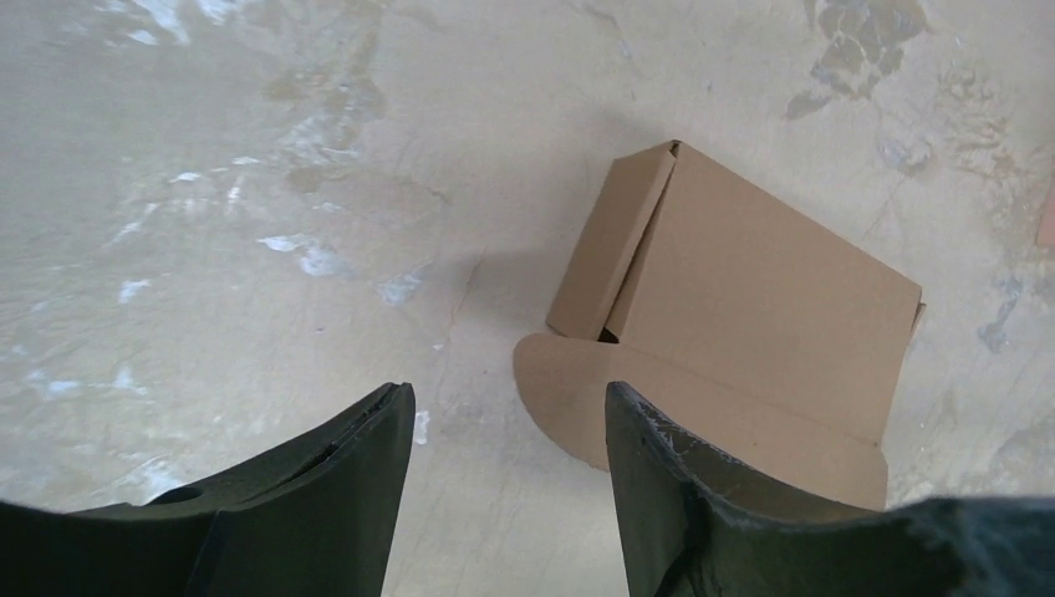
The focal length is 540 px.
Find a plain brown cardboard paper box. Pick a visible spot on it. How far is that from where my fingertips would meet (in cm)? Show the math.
Where the fingertips would meet: pixel (507, 394), depth ≈ 14.8 cm
Plain brown cardboard paper box: pixel (759, 317), depth ≈ 24.7 cm
Ahead = object depth − fingertip depth = 24.7 − 14.8 = 9.9 cm
Right of the fingertips ≈ 11.2 cm
Down from the fingertips ≈ -1.8 cm
Distance = √(ahead² + right² + down²) = √(9.9² + 11.2² + (-1.8)²) = 15.1 cm
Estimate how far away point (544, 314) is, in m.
0.28
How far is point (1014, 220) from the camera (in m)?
0.38
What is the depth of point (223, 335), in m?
0.23
